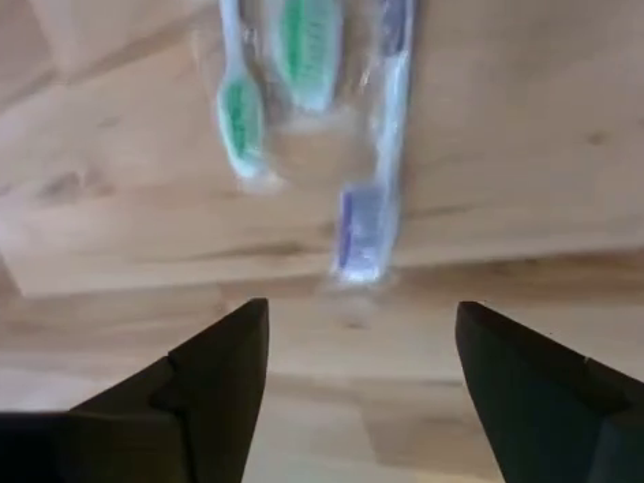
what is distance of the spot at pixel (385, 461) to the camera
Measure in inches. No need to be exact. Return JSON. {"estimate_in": 7}
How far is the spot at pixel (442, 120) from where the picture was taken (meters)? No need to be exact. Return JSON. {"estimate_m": 0.12}
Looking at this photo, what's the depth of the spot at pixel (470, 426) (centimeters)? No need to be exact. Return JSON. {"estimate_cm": 16}
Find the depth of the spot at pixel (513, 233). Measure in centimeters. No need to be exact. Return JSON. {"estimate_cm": 12}
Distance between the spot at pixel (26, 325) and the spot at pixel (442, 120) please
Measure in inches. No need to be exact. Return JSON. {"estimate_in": 10}
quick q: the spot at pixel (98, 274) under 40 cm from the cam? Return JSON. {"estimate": true}
